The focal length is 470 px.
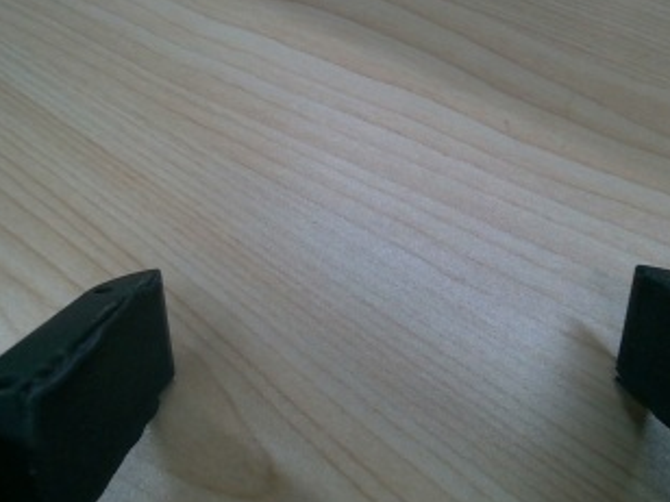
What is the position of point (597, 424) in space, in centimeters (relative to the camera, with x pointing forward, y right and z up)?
(9.1, 5.2, -3.4)

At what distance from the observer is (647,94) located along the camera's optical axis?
129 millimetres

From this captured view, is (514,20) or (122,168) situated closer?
(122,168)

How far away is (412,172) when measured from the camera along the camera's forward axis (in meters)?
0.119

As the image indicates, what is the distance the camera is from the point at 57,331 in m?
0.062

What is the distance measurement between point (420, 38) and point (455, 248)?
7.1 centimetres

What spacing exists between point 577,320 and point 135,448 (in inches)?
3.71

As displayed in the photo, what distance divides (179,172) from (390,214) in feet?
0.178

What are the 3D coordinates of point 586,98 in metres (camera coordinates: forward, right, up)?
(0.128, 0.070, 0.043)

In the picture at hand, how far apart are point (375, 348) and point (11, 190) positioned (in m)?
0.098

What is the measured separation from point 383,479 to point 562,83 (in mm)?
114

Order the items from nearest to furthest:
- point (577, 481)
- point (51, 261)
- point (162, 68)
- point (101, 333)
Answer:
point (101, 333) < point (577, 481) < point (51, 261) < point (162, 68)

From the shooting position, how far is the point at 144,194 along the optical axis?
11.8 cm

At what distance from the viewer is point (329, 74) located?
5.31 inches

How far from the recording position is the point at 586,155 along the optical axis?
120 millimetres

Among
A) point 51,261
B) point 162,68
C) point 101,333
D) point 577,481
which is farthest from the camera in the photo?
point 162,68

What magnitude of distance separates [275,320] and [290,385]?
0.047ft

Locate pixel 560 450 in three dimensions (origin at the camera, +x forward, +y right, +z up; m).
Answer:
(0.089, 0.044, -0.039)

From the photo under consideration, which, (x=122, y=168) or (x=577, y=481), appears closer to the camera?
(x=577, y=481)

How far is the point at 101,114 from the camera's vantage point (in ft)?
0.428

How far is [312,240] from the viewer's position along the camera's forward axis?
111 millimetres

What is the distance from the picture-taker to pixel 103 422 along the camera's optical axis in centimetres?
6.3
